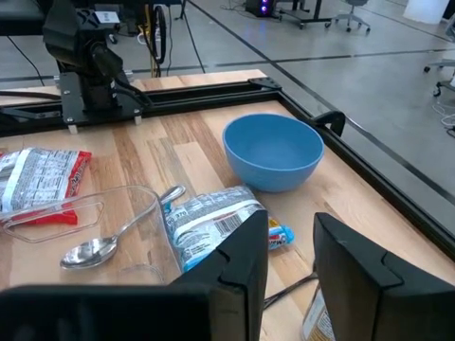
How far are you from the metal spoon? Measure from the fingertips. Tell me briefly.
Roughly 12.2 inches.
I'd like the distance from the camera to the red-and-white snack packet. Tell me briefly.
15.1 inches from the camera.
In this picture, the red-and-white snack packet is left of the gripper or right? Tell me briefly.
I'm going with left.
